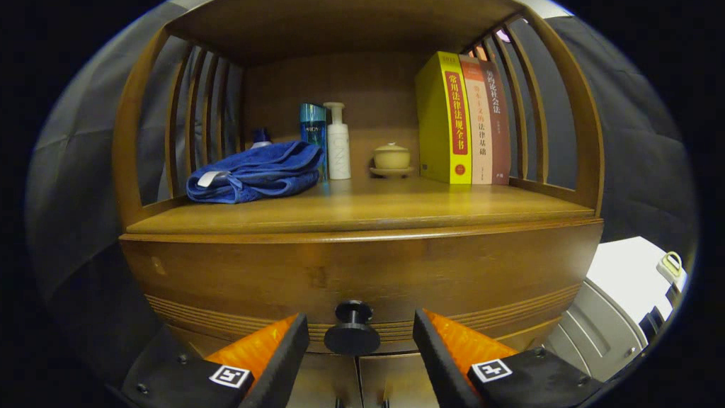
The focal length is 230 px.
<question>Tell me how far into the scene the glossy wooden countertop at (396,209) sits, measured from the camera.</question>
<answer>18.8 cm or so.</answer>
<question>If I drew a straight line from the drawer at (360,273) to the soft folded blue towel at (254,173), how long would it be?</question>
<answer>roughly 17.7 cm</answer>
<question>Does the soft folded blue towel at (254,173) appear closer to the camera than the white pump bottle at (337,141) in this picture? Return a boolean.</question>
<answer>True</answer>
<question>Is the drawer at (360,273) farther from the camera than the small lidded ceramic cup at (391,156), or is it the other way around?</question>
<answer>Looks like the small lidded ceramic cup.</answer>
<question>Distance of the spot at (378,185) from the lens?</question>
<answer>Roughly 34.6 cm.</answer>
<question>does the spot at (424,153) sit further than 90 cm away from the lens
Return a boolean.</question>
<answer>False</answer>
